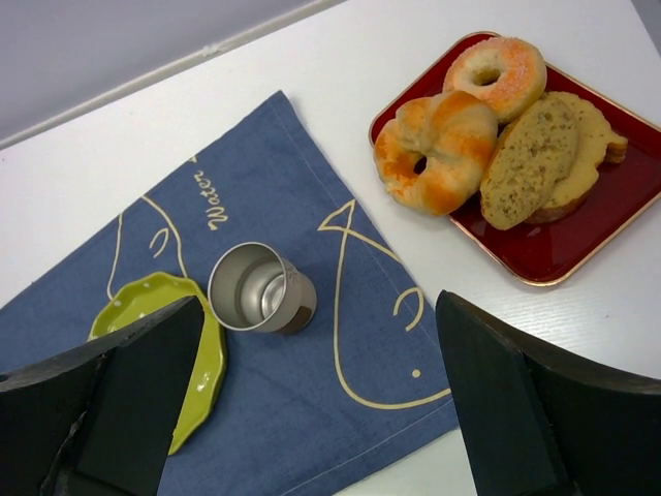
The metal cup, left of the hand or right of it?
left
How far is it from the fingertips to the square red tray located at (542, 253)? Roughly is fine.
27 centimeters
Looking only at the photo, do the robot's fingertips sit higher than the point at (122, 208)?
no
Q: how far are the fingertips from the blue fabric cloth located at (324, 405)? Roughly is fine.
25 centimeters
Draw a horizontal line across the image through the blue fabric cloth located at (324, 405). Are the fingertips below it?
no
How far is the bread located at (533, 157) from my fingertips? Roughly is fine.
26 centimeters
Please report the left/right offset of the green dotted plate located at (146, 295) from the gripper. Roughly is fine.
left by 21 centimeters
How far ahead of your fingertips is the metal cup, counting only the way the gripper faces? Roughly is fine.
15 centimeters
